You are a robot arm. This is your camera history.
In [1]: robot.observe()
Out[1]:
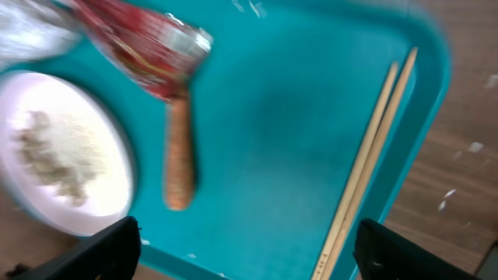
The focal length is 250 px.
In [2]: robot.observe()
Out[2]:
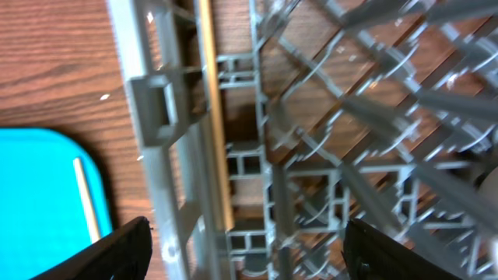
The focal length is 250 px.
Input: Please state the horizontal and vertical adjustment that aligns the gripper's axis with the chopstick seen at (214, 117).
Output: left by 23 mm, then up by 11 mm
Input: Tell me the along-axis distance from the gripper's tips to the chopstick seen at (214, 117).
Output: about 96 mm
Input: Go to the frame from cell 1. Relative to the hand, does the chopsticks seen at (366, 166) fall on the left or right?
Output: right
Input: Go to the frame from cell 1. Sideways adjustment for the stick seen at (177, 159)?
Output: left by 60 mm
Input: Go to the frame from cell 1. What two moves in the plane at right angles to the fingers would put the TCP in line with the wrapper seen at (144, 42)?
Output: left by 84 mm, then up by 58 mm
